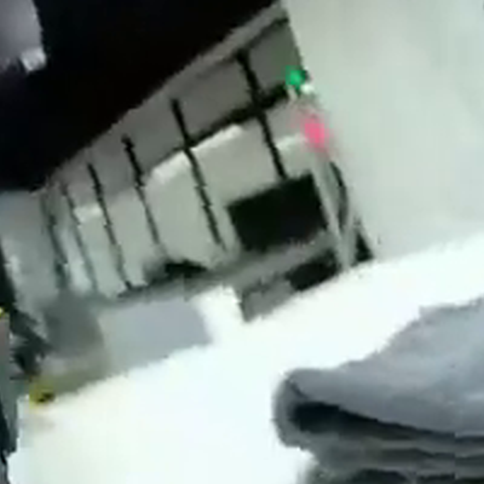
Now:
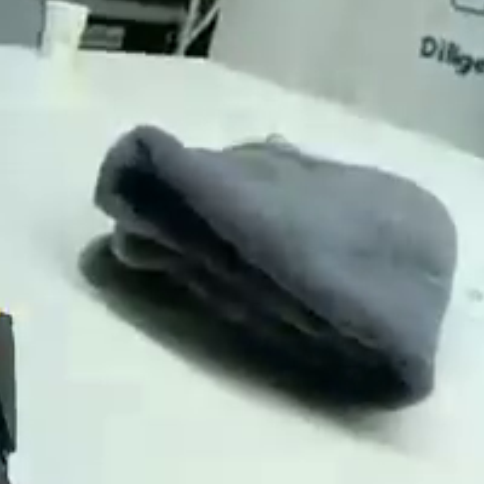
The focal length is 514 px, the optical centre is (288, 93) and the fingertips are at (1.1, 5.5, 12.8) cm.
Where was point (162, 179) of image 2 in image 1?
[319, 402]
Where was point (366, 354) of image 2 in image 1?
out of view
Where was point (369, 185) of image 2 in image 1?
out of view
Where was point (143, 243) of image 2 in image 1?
[334, 454]
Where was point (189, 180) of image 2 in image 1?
[334, 396]
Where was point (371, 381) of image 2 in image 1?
out of view
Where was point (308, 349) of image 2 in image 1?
out of view
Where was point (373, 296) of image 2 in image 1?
out of view
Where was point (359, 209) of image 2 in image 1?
out of view
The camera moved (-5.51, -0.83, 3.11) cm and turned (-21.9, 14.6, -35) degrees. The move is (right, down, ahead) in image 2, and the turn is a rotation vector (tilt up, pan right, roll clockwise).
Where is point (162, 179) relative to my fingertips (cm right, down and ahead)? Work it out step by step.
Match in image 1: (319, 402)
Lens distortion: too large to triangulate
Depth ≈ 22.8 cm
Right of the camera = (x − centre x) × depth / focal length = (162 − 288) × 22.8 / 514 = -5.6 cm
Down from the camera = (y − centre y) × depth / focal length = (179 − 93) × 22.8 / 514 = 3.8 cm
Offset = (right, down, depth) − fingertips = (-5.6, 3.8, 22.8) − (1.1, 5.5, 12.8) = (-6.7, -1.7, 10.0) cm
Would closing now pinch that exact spot? no
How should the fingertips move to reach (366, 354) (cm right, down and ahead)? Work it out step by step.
Match in image 1: out of view, so can't triangulate
Depth ≈ 19.2 cm
Right of the camera ≈ 3.2 cm
Down from the camera ≈ 10.8 cm
Offset = (right, down, depth) − fingertips = (3.2, 10.8, 19.2) − (1.1, 5.5, 12.8) = (2.1, 5.3, 6.4) cm
Would closing now pinch that exact spot? no
